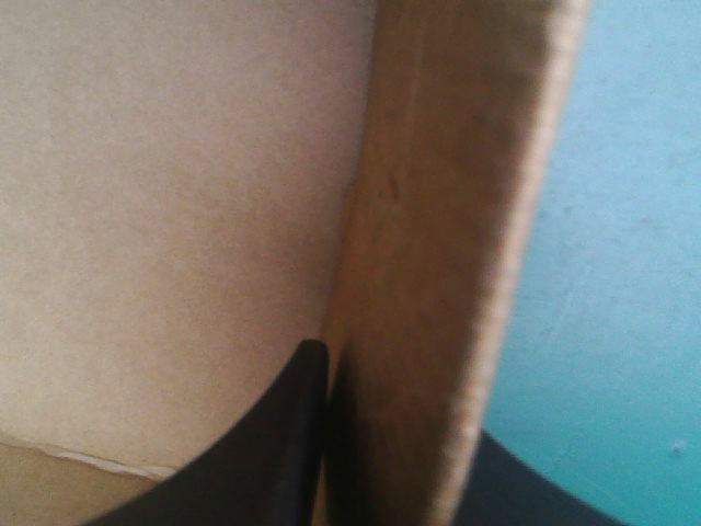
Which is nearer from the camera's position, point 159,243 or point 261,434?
point 261,434

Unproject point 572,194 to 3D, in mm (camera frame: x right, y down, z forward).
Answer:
(65, -12, 158)

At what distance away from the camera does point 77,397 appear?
180 millimetres

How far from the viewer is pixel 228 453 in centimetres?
7.5

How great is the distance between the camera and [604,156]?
155 millimetres

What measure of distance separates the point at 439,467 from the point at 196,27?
13.1cm

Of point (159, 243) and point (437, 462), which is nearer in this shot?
point (437, 462)

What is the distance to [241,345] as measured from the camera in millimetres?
172

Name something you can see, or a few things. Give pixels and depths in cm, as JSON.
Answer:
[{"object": "tray floor", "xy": [165, 197], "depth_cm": 16.3}]

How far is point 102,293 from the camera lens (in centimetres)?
17.2

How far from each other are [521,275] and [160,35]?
12.6 centimetres

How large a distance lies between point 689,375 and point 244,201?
0.478ft

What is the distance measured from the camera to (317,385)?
9.8cm

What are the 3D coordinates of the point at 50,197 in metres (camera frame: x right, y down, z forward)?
(-0.091, -0.012, 0.166)

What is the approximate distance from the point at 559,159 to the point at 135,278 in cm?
13.2

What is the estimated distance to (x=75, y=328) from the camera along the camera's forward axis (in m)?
0.175

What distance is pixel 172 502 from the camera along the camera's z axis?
6.2 cm
